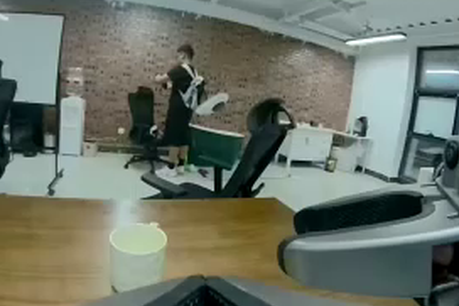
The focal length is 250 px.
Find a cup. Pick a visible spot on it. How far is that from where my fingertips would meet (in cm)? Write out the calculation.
Where the fingertips would meet: at (221, 260), depth ~ 11.0 cm
Cup: at (137, 256), depth ~ 33.8 cm
Ahead = object depth - fingertip depth = 33.8 - 11.0 = 22.8 cm
Right of the fingertips ~ -10.2 cm
Down from the fingertips ~ 10.7 cm
Straight-line distance = sqrt(ahead**2 + right**2 + down**2) = sqrt(22.8**2 + (-10.2)**2 + 10.7**2) = 27.2 cm
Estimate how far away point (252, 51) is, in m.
4.640
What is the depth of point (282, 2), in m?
4.121
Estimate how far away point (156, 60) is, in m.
4.166
